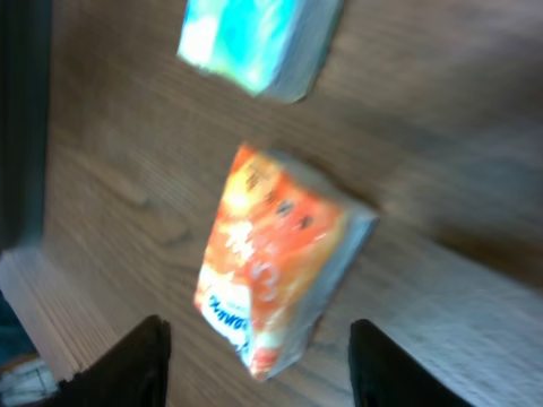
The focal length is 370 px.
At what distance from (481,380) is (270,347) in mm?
69

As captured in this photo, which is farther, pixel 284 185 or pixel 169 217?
pixel 169 217

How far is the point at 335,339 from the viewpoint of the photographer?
0.148 metres

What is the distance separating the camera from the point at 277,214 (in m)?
0.122

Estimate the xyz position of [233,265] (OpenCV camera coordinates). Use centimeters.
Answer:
(-1.4, 2.3, 13.6)

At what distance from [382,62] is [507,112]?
4.1 centimetres

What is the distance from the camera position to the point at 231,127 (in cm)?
16.7

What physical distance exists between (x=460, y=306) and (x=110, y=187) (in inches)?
8.35

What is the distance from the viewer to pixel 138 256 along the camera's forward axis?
23.0cm

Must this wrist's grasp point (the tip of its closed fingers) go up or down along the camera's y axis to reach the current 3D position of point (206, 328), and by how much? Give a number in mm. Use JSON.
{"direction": "down", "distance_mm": 34}

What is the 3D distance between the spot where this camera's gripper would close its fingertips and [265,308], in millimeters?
33

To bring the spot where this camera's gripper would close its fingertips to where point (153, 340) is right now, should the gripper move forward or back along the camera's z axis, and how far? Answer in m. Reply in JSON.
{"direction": "back", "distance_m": 0.018}

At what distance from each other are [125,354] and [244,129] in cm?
11.2

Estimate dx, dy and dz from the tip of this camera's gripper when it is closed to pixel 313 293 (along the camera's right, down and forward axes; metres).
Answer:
(0.016, -0.003, 0.033)

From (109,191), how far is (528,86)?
0.753ft

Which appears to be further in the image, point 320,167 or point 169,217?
point 169,217

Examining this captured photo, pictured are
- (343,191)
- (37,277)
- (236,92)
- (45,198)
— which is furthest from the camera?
(37,277)

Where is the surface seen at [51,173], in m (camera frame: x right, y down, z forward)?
(-0.180, -0.025, 0.297)

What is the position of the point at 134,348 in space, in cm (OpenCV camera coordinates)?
(-2.7, 2.9, 7.3)

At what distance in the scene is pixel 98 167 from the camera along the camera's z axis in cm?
24.7

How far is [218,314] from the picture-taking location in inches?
5.70

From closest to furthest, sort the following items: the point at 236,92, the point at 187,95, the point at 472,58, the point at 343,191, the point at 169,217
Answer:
1. the point at 472,58
2. the point at 343,191
3. the point at 236,92
4. the point at 187,95
5. the point at 169,217

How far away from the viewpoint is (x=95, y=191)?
0.836ft

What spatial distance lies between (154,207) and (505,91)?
0.176 m

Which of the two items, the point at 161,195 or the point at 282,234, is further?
the point at 161,195

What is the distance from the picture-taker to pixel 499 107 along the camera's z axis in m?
0.103

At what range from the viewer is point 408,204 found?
12.2 cm
